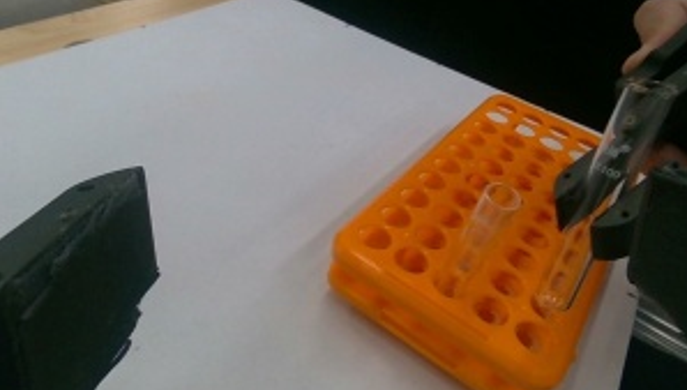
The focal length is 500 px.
- 3D distance between the spot at pixel <229, 354> and the spot at pixel <531, 58>: 102.1 cm
- point-to-point distance the spot at pixel <672, 47>–the spot at pixel <602, 146>: 7.3 cm
- the spot at pixel <630, 86> depth estimate: 16.2 cm
- real distance the spot at pixel <630, 86> to the spot at pixel <169, 354>: 22.8 cm
